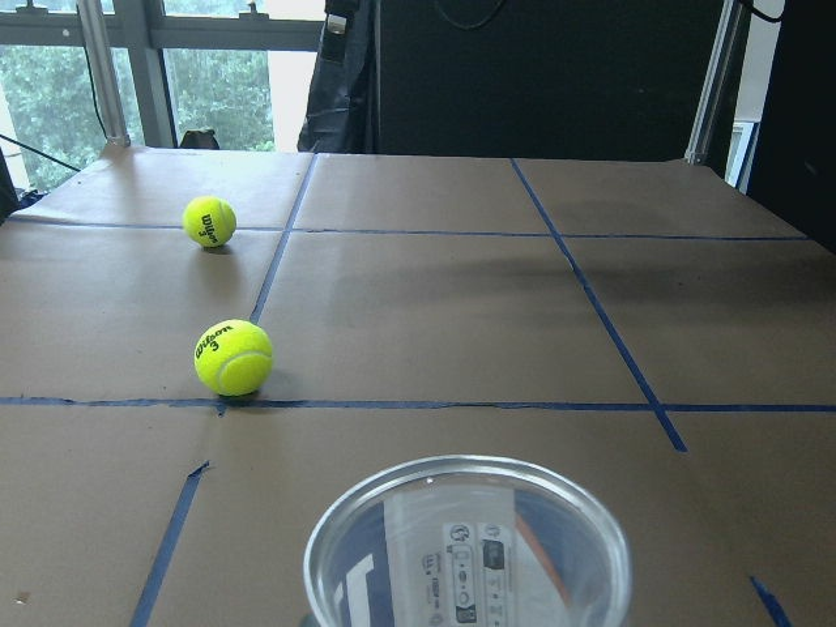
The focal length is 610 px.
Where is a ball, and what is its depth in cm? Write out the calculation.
Pixel: (233, 352)
Opposite edges: (195, 357), (272, 357)
Span in the image = 272 - 195 = 77 px
Real span ≈ 6.5 cm
Distance = focal length * real span / span in the image = 610 * 6.5 / 77 = 51.5 cm
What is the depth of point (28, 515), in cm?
43.0
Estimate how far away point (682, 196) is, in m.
1.097
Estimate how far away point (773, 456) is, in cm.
51.3
